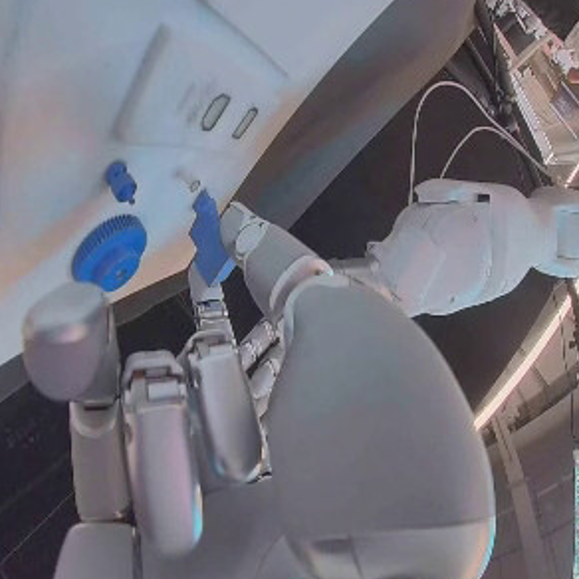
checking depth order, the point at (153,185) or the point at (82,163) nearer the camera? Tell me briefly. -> Looks like the point at (82,163).
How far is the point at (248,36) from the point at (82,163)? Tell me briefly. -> 10.0cm or so.
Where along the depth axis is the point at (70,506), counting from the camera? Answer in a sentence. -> Its depth is about 43.1cm.
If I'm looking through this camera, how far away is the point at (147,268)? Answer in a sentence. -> The point at (147,268) sits about 25.7cm away.
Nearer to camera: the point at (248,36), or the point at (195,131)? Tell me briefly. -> The point at (248,36), I think.
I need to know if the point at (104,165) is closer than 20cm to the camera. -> yep
